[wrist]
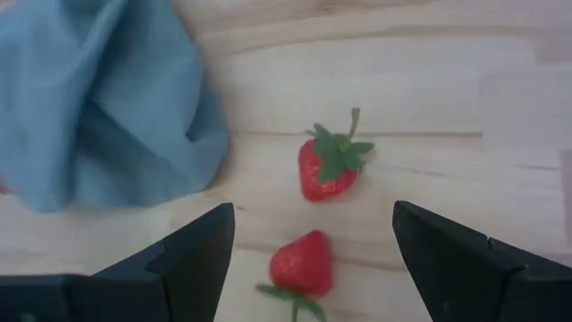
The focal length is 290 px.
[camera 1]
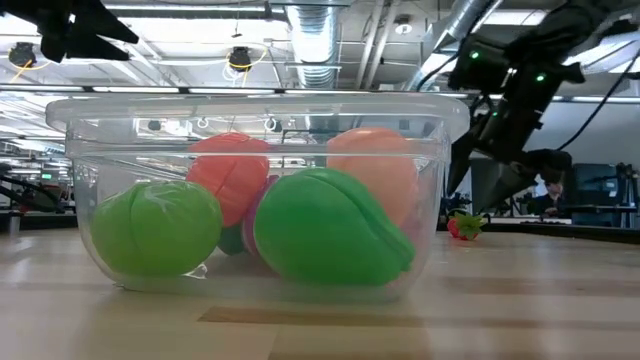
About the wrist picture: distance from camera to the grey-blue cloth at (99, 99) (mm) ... 167
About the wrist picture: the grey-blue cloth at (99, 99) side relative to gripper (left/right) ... left
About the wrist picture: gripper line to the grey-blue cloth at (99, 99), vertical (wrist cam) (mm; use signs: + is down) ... -32
